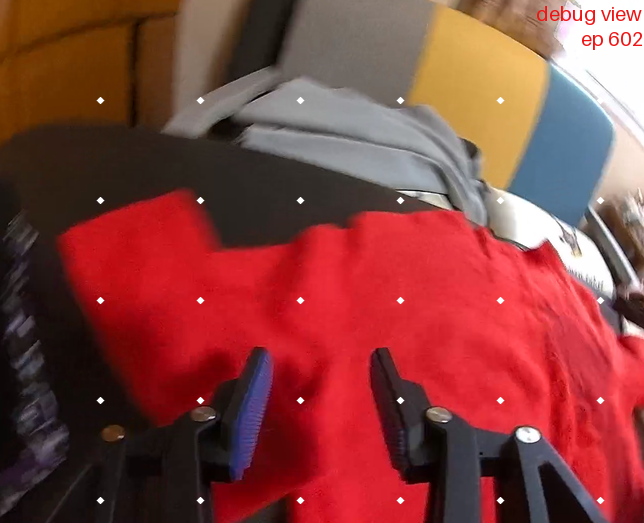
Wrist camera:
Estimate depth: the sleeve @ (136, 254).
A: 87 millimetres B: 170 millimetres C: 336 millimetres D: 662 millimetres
B

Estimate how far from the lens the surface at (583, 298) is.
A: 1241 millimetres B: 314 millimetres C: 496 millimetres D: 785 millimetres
B

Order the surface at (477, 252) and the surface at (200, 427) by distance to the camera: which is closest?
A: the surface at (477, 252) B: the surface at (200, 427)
B

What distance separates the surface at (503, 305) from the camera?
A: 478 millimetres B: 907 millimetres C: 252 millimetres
C

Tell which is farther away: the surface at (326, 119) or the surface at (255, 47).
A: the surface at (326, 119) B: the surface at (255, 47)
B

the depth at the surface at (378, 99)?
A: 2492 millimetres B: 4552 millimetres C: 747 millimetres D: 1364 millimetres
C

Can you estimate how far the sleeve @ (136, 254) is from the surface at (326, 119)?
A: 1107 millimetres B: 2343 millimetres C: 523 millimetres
C

